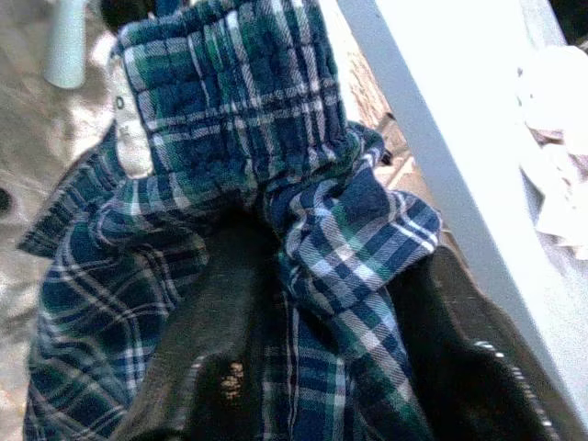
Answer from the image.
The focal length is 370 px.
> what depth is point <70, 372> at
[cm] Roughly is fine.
11 cm
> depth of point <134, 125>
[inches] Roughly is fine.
3 in
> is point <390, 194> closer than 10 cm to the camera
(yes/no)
yes
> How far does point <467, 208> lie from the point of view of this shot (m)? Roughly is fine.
0.37 m
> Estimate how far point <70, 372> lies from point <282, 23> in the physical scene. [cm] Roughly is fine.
11 cm
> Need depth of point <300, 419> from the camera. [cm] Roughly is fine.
9 cm
